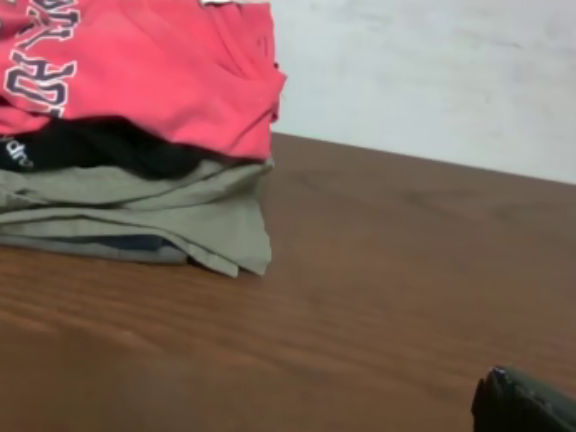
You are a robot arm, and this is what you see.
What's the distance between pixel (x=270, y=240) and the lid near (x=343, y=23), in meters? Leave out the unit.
not in view

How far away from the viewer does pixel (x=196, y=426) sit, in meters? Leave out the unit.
0.283

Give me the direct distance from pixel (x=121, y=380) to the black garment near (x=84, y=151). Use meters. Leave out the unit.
0.154

